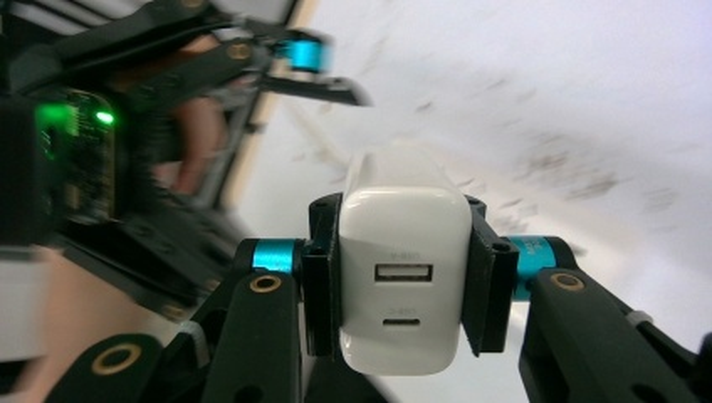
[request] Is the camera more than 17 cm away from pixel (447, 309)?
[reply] No
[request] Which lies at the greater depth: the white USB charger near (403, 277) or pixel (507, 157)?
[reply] pixel (507, 157)
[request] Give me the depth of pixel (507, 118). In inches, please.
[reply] 12.0
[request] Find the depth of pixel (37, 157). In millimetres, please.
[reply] 104
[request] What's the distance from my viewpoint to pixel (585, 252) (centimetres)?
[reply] 22.2
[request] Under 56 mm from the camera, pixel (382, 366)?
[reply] No
